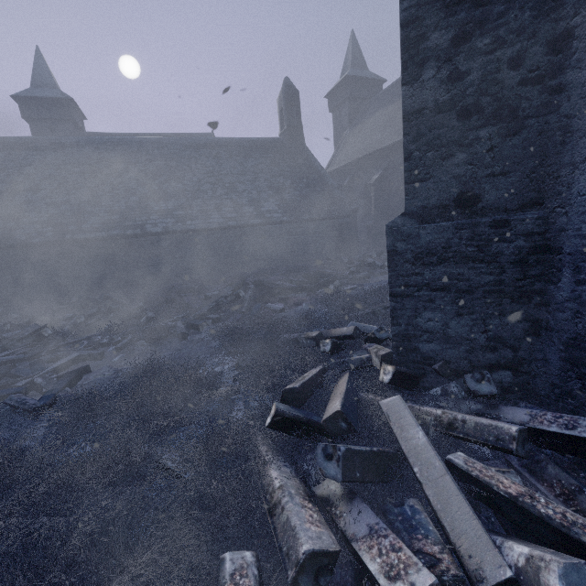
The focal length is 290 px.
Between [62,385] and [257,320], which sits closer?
[62,385]

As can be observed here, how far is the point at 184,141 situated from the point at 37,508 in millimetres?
21802

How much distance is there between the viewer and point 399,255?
330cm

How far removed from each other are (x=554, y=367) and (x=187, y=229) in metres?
14.8

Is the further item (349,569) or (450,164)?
(450,164)

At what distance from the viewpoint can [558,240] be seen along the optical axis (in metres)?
2.53

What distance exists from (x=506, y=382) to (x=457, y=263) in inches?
53.1

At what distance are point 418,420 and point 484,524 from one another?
898 millimetres

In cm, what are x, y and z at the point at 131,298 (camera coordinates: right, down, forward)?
(-671, 21, 1216)

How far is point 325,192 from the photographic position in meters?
18.8

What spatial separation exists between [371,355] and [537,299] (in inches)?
81.6

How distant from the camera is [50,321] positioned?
24.9 feet

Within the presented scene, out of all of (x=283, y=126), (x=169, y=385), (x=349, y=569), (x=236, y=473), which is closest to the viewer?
(x=349, y=569)

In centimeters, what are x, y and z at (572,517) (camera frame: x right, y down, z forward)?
(170, 137, 178)

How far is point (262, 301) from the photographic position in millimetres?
9453

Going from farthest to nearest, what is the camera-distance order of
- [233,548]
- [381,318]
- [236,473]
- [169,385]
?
1. [381,318]
2. [169,385]
3. [236,473]
4. [233,548]

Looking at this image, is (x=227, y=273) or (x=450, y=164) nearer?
(x=450, y=164)

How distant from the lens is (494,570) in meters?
1.60

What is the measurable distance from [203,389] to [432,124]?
4.09 m

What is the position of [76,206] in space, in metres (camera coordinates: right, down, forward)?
(-10.60, -4.23, 14.34)

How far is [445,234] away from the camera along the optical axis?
3012mm

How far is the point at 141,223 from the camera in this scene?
14.4m

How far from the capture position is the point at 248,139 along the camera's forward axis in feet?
69.6
